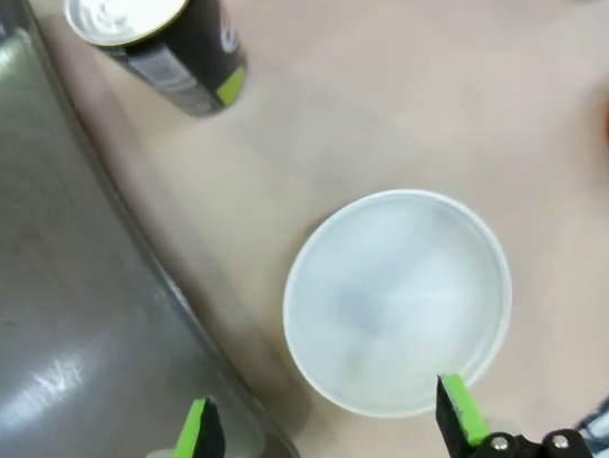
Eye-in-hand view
What distance separates pixel 261,223 from the camera? Tell me briefly.

Approximately 22.1 cm.

Need to know if pixel 484,440 is further from the camera than pixel 298,351.

No

Give me the depth of pixel 428,143. Tell me briefly.

Estimated at 23.3 cm.

please estimate depth for pixel 165,248
Tell me briefly.

That's 21.4 cm.

which one is more distant pixel 196,168 or pixel 531,379
Tell me briefly.

Pixel 531,379 is further.

Taking depth into account, what's the distance between pixel 531,379 and pixel 428,143? Tell me briefly.

Around 19.3 cm, point to point.

Estimate the true distance between pixel 261,223 and pixel 196,168. Tell me briefly.

~4.7 cm

